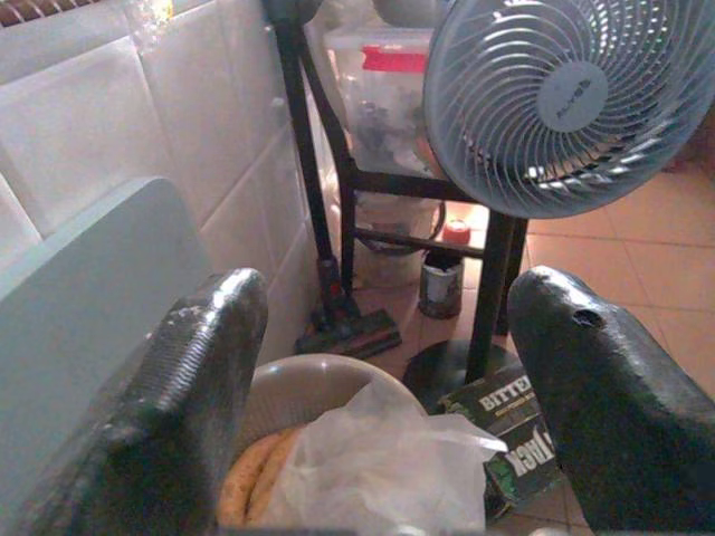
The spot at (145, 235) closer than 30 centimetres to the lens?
no
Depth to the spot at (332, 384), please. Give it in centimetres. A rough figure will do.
56
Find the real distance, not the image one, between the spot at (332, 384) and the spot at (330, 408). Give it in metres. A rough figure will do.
0.03
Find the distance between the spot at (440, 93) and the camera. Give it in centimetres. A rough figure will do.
40
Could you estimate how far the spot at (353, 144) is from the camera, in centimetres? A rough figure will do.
81
